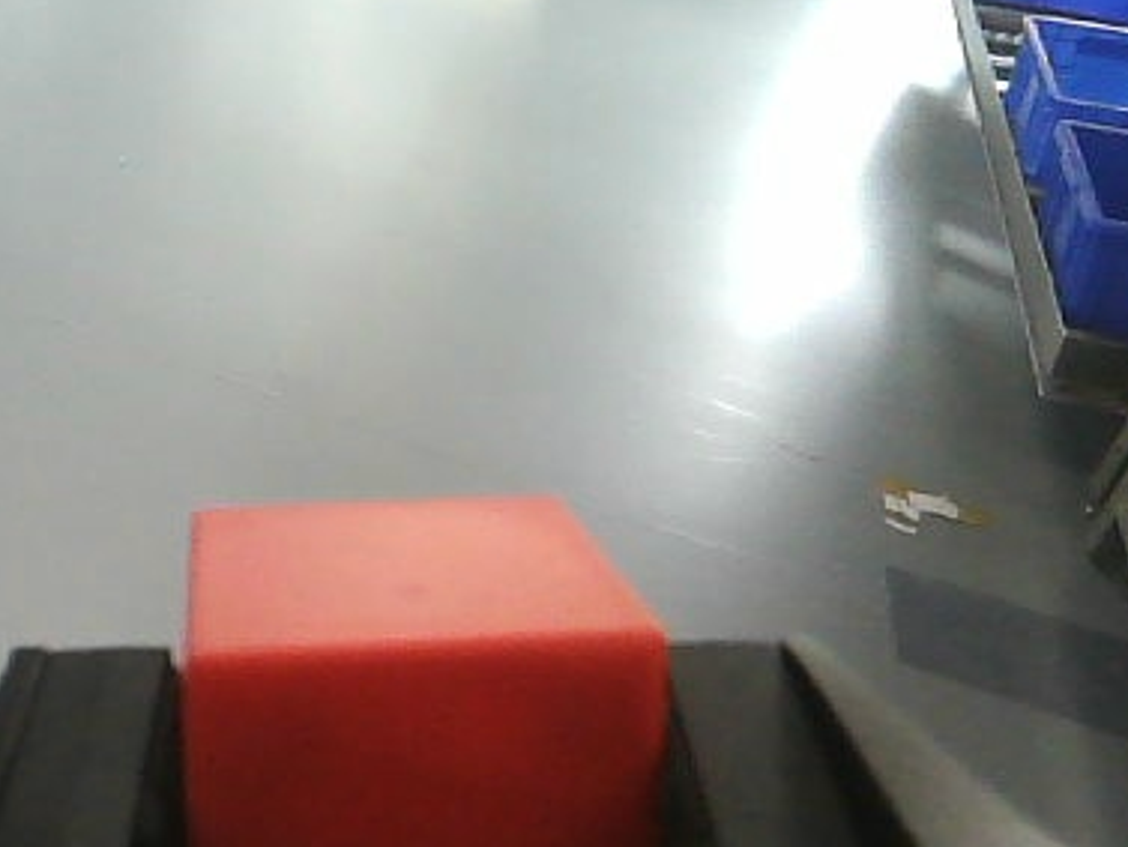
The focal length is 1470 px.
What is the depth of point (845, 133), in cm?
294.9
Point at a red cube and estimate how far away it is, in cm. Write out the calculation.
Pixel: (423, 704)
Edges: (190, 801), (660, 785)
Size in pixels = sqrt((660 - 190)^2 + (801 - 785)^2) = 470 px
Physical size ≈ 3.2 cm
Depth = focal length * physical size / size in pixels = 1470 * 3.2 / 470 = 10.0 cm
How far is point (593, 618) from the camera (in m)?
0.100
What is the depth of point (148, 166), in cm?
222.9
